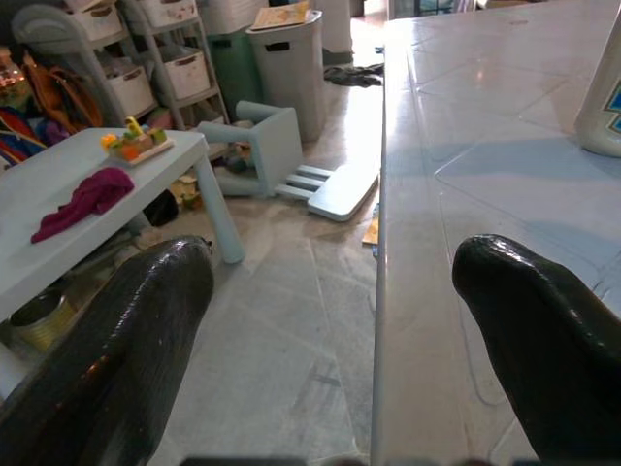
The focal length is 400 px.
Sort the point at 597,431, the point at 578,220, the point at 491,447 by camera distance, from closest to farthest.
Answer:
the point at 597,431 → the point at 491,447 → the point at 578,220

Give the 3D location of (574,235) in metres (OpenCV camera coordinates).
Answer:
(0.129, 0.001, 0.191)

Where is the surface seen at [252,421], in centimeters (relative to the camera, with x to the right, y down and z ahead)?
(-13.2, 41.6, 86.6)

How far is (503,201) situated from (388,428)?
0.147m

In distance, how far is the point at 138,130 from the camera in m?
0.977

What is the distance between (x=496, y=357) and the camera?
3.49 inches

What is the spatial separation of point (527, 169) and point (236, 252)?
1080 mm

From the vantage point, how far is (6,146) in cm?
109.4

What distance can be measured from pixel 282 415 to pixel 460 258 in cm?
87.4

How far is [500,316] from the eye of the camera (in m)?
0.085

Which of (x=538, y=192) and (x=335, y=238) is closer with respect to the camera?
(x=538, y=192)

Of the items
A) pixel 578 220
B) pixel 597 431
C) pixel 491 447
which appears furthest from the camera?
pixel 578 220

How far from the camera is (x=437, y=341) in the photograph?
0.152 m

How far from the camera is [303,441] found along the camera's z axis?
0.825 meters

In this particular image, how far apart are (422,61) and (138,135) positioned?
30.01 inches

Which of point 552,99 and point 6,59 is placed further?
point 6,59

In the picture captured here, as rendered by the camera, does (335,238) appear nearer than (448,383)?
No

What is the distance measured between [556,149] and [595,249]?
0.103 meters

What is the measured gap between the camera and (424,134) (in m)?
0.299

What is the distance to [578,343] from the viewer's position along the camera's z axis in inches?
2.48

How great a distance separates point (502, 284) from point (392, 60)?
0.456 meters

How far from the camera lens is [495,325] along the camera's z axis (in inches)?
3.43

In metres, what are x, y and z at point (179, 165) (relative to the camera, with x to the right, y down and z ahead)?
(-0.329, -0.168, 0.966)
